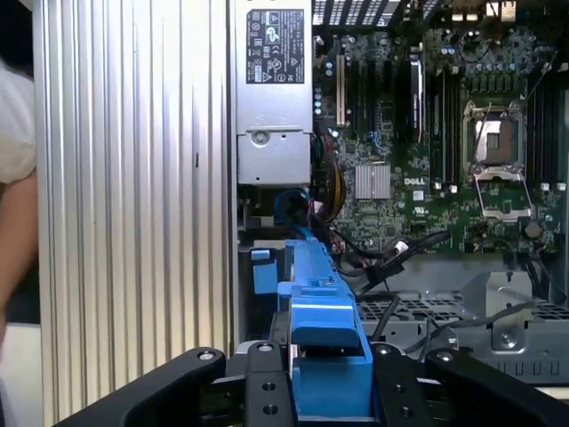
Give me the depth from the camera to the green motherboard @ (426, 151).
about 44.3 centimeters

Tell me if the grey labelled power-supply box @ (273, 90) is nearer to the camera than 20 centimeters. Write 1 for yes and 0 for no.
0

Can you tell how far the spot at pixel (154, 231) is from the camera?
about 47.3 centimeters

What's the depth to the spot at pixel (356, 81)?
about 43.7 centimeters

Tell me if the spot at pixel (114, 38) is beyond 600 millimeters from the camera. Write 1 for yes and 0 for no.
0

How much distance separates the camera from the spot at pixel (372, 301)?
about 44.6 centimeters

